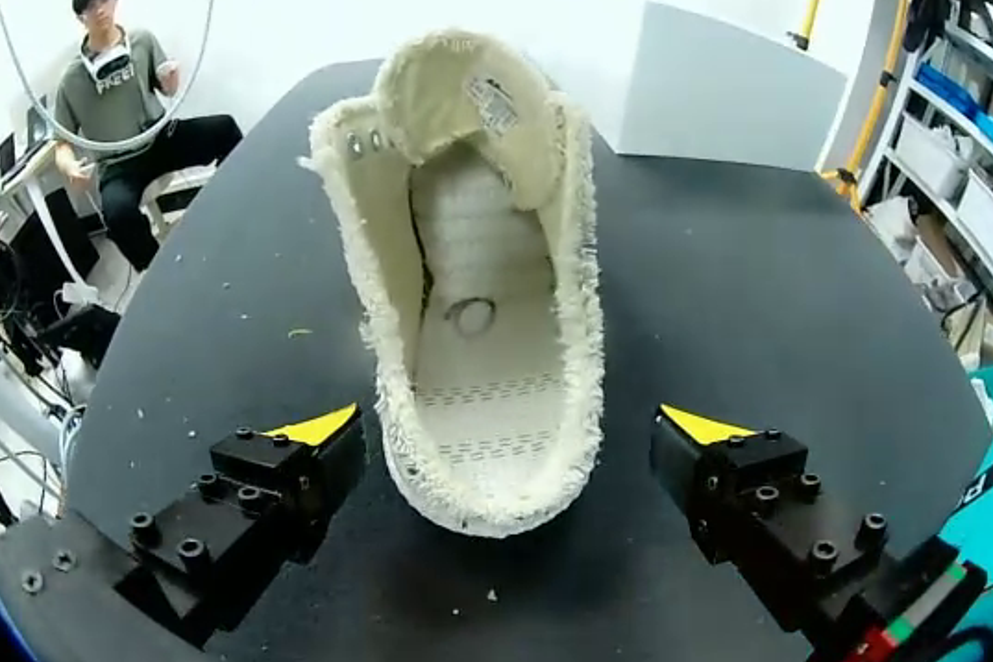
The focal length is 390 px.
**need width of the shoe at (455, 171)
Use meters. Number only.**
0.074

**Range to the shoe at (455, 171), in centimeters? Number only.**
16.8

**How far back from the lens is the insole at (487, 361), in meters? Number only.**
0.159

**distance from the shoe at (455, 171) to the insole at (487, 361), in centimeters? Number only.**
8.4

